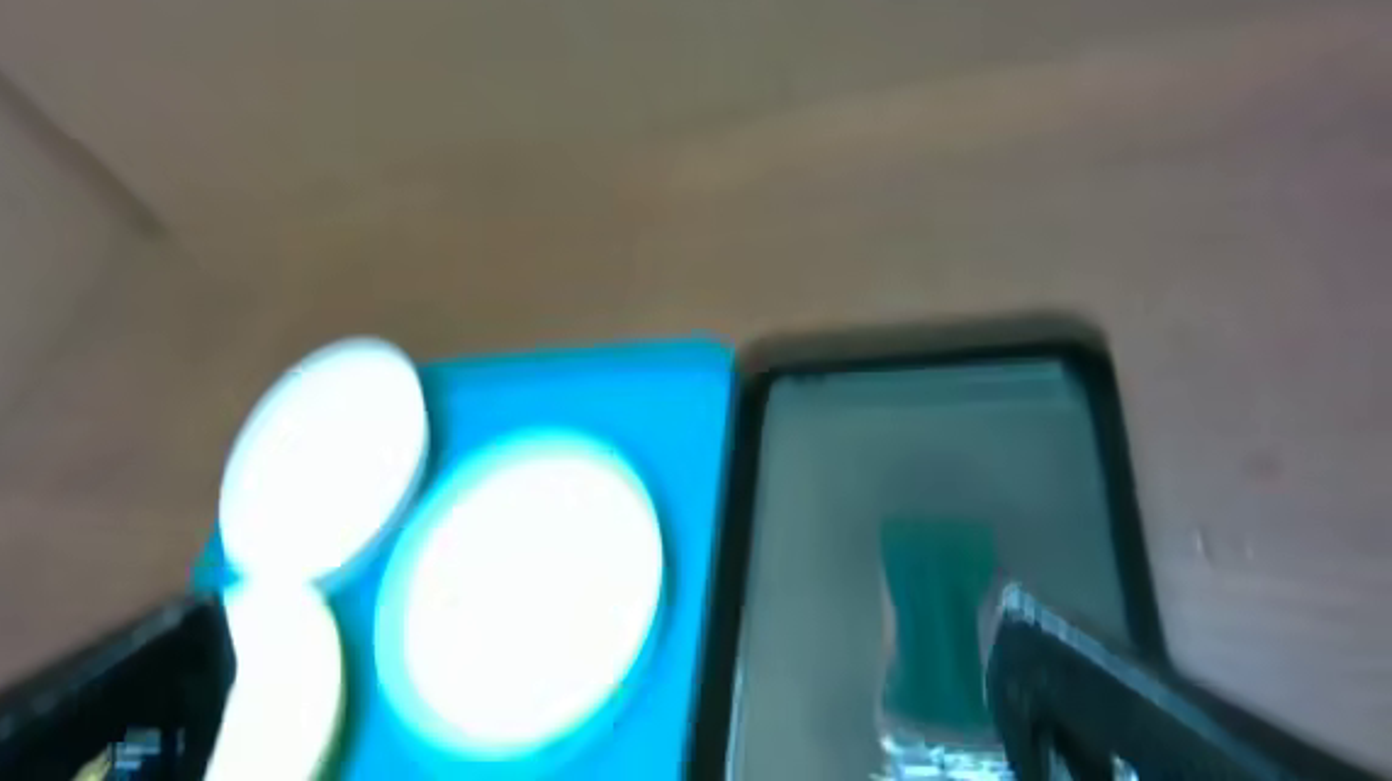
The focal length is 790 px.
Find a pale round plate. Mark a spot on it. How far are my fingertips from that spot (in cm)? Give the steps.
Where the fingertips would meet: pixel (604, 630), depth ~ 9.5 cm
Pale round plate: pixel (324, 465), depth ~ 59.9 cm
Ahead = object depth - fingertip depth = 59.9 - 9.5 = 50.4 cm
Right of the fingertips ~ -21.4 cm
Down from the fingertips ~ 6.1 cm
Straight-line distance = sqrt(ahead**2 + right**2 + down**2) = sqrt(50.4**2 + (-21.4)**2 + 6.1**2) = 55.1 cm
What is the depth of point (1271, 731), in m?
0.06
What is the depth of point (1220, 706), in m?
0.07
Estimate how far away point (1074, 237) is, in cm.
45.7
